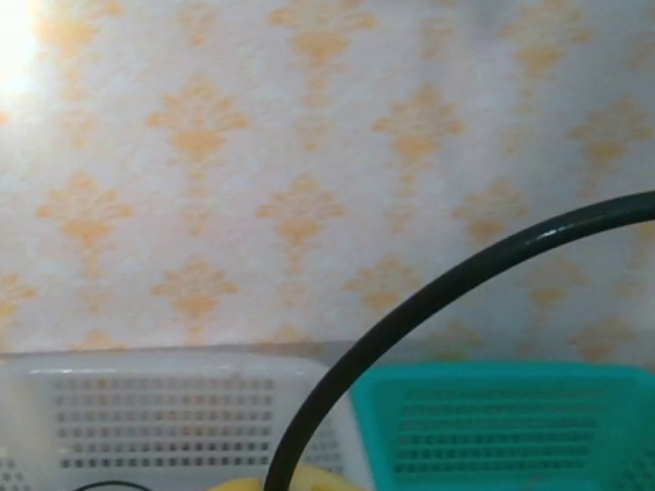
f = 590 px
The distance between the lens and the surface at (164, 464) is 443 mm.
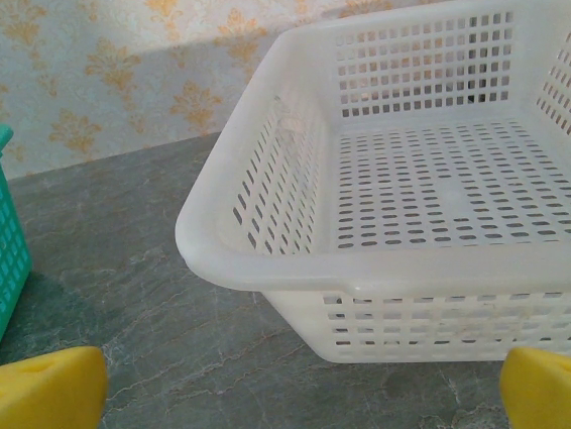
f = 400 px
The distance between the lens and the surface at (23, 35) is 410 mm.
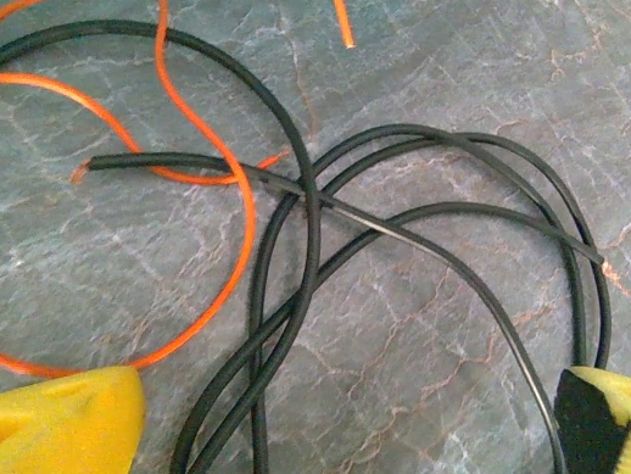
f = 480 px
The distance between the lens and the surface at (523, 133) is 162 mm.
